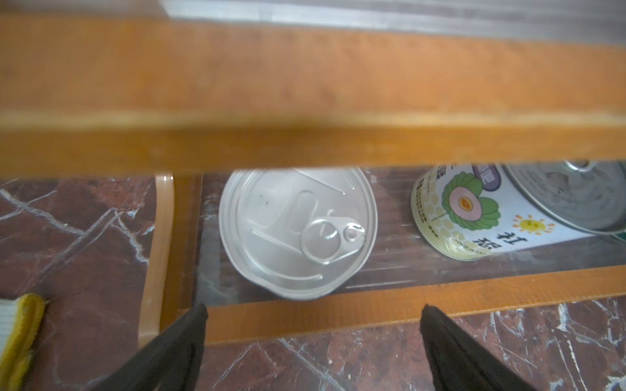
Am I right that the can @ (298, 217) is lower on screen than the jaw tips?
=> No.
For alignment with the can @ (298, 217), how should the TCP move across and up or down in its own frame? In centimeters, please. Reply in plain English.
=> The in-plane displacement from the gripper axis to the can @ (298, 217) amounts to 0.6 centimetres to the left and 3.1 centimetres up.
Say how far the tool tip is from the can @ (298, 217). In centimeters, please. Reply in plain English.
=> The fingertips are 4.2 centimetres from the can @ (298, 217).
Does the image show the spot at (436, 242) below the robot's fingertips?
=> No.
